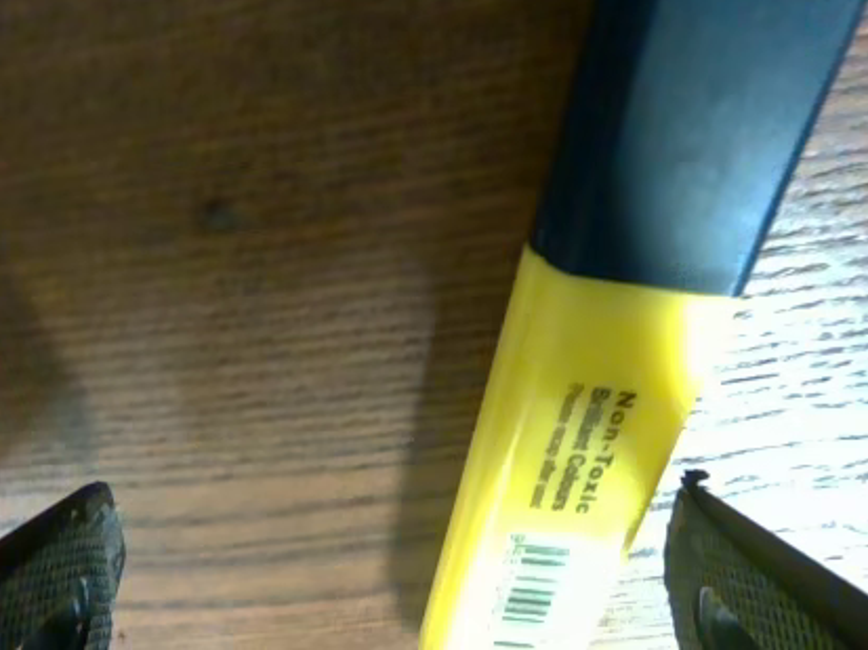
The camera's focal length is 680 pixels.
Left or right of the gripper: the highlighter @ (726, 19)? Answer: right
